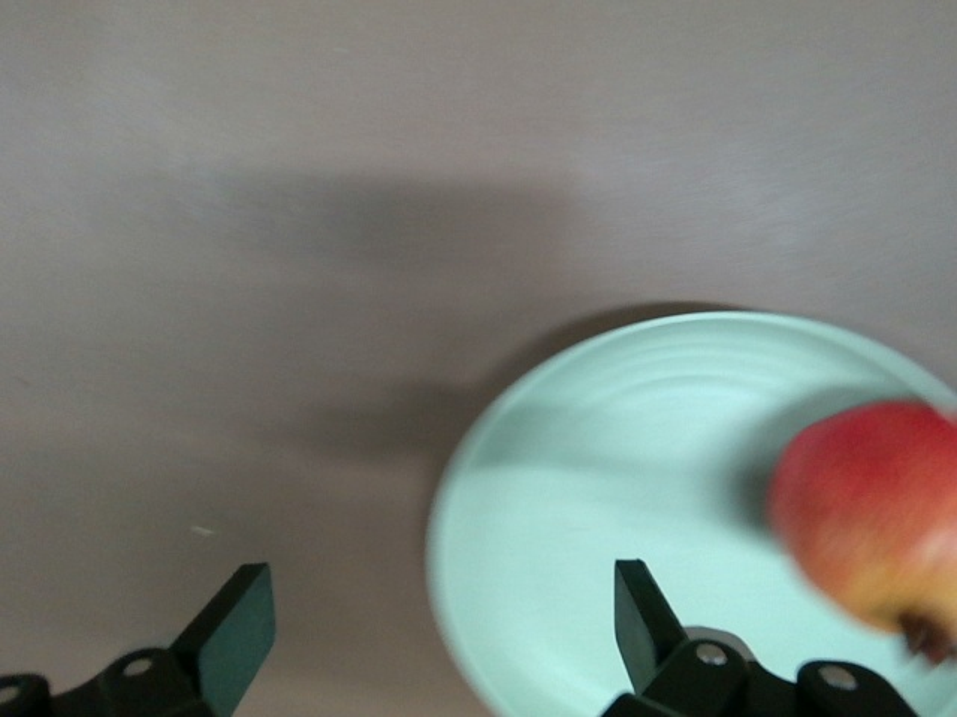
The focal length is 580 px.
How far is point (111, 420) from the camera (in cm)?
29.4
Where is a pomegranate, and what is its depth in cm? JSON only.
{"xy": [875, 510], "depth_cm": 18.4}
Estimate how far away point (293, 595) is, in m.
0.301
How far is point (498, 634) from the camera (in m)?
0.270
